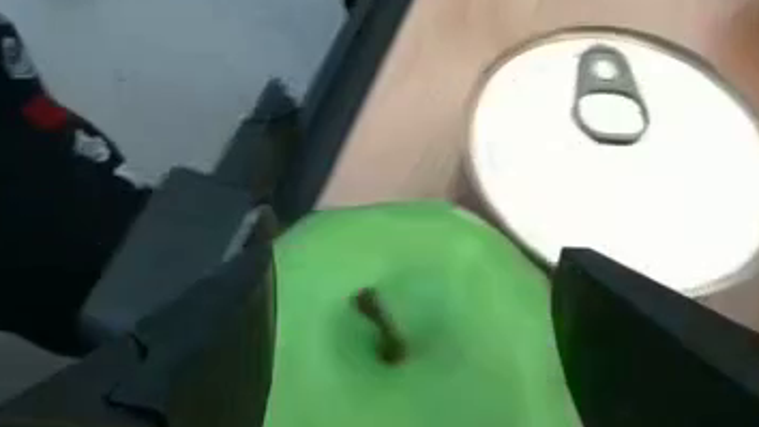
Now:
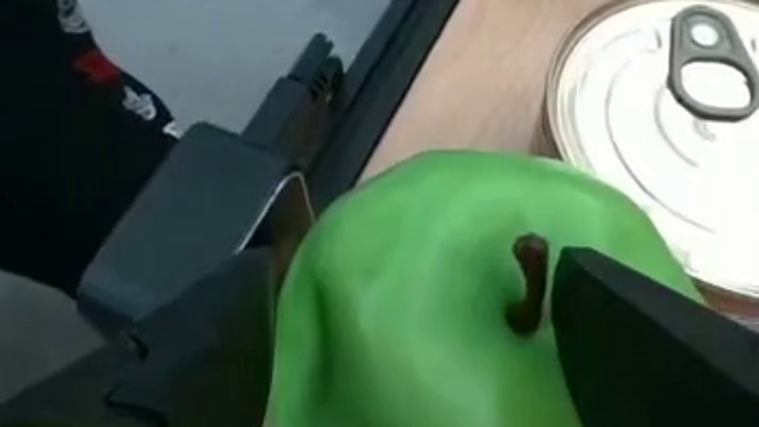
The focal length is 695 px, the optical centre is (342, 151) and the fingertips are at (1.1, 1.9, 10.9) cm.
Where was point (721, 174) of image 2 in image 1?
[617, 189]
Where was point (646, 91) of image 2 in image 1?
[554, 119]
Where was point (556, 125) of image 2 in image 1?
[477, 154]
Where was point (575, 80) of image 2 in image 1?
[495, 112]
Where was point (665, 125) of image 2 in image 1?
[569, 148]
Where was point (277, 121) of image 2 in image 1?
[241, 159]
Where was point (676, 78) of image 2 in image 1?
[579, 108]
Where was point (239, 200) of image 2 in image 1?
[215, 232]
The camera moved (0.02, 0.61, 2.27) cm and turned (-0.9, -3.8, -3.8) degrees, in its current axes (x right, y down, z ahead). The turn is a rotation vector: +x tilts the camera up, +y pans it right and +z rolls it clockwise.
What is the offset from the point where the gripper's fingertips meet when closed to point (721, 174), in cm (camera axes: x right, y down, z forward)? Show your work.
Match in image 1: (617, 189)
Lens distortion: small
Corrected for the turn = (617, 189) rotated by (0.9, 3.8, 3.8) degrees = (669, 199)
Parallax in x = 669 - 721 = -52 px
Pixels from centre = 669 - 342 = 327 px
Depth = (focal length * move right - pixels from centre * move ahead) / parallax = (695 * 0.02 - 327 * 2.27) / (-52) = (13.9 - 742.29) / (-52) = -728.39 / (-52) = 14.0 cm
Right of the camera = (x - centre x) * depth / focal length = (721 - 342) * 14.0 / 695 = 7.6 cm
Down from the camera = (y - centre y) * depth / focal length = (174 - 151) * 14.0 / 695 = 0.5 cm
From the fingertips = (right, down, depth) - fingertips = (7.6, 0.5, 14.0) - (1.1, 1.9, 10.9) = (6.5, -1.4, 3.1) cm
Is that point where the fingertips would close? no
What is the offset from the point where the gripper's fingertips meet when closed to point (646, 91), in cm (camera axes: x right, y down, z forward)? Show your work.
Match in image 1: (554, 119)
Lens distortion: small
Corrected for the turn = (554, 119) rotated by (0.9, 3.8, 3.8) degrees = (608, 123)
Parallax in x = 608 - 646 = -38 px
Pixels from centre = 608 - 342 = 266 px
Depth = (focal length * move right - pixels from centre * move ahead) / parallax = (695 * 0.02 - 266 * 2.27) / (-38) = (13.9 - 603.82) / (-38) = -589.92 / (-38) = 15.5 cm
Right of the camera = (x - centre x) * depth / focal length = (646 - 342) * 15.5 / 695 = 6.8 cm
Down from the camera = (y - centre y) * depth / focal length = (91 - 151) * 15.5 / 695 = -1.3 cm
From the fingertips = (right, down, depth) - fingertips = (6.8, -1.3, 15.5) - (1.1, 1.9, 10.9) = (5.7, -3.2, 4.6) cm
Is that point where the fingertips would close? no
